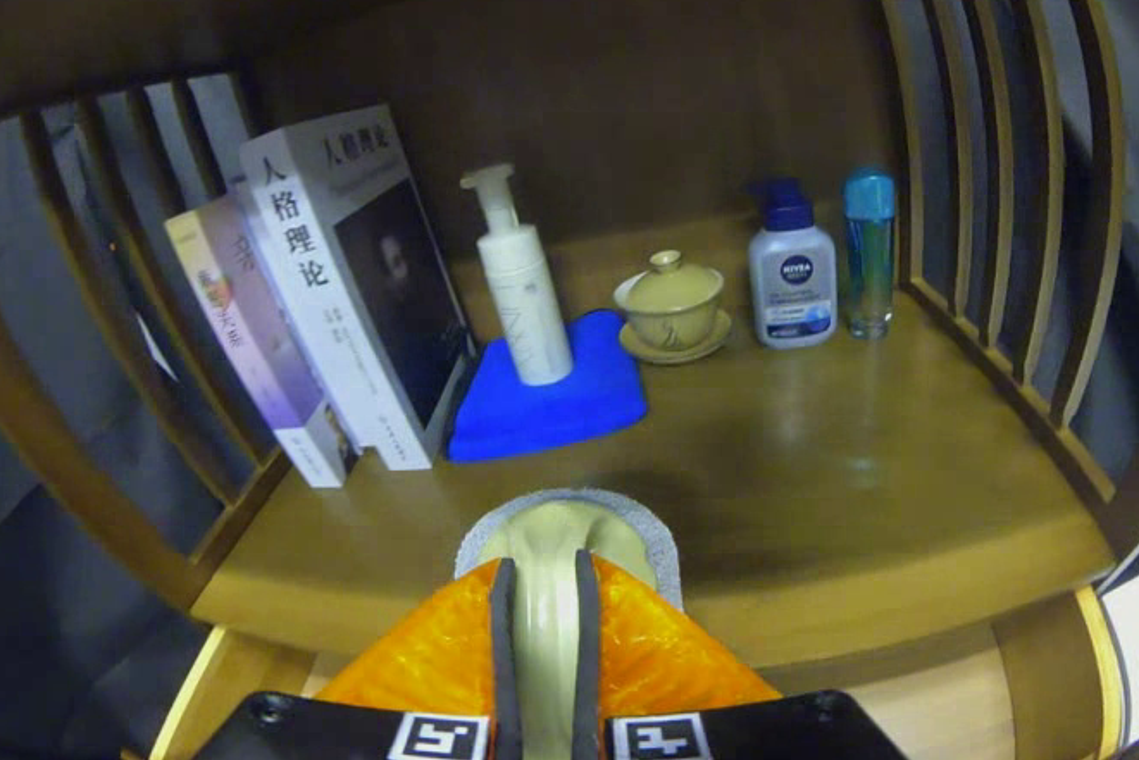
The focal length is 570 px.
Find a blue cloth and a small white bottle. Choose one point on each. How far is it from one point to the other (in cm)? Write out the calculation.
Blue cloth: pixel (516, 419), depth ≈ 36.8 cm
Small white bottle: pixel (791, 252), depth ≈ 35.5 cm
Offset across the image ≈ 22.6 cm
Depth offset = 36.8 − 35.5 = 1.3 cm
Total distance = √(offset across the image² + depth offset²) = √(22.6² + 1.3²) = 22.6 cm
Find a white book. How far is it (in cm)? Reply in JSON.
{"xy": [347, 238], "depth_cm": 31.2}
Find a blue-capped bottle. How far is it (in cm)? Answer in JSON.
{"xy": [867, 192], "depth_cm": 32.0}
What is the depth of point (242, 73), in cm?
38.6
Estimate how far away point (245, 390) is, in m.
0.375
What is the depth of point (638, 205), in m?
0.441
